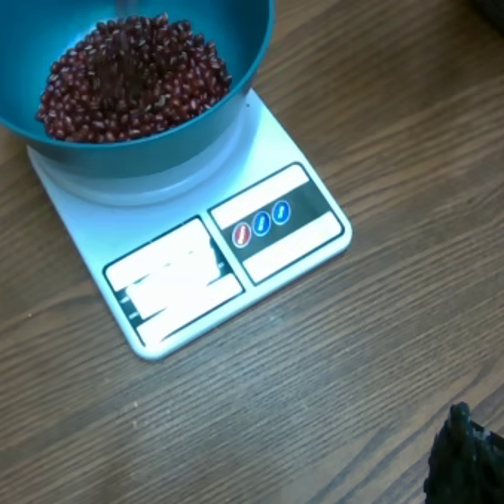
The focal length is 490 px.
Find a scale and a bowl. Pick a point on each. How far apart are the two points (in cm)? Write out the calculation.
Scale: pixel (198, 235), depth ≈ 29.4 cm
Bowl: pixel (12, 34), depth ≈ 28.3 cm
Offset in the image plane ≈ 16.1 cm
Depth offset = 29.4 - 28.3 = 1.1 cm
Distance = √(offset in the image plane² + depth offset²) = √(16.1² + 1.1²) = 16.1 cm
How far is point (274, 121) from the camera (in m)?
0.317
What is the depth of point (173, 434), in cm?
27.6
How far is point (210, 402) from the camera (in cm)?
28.1
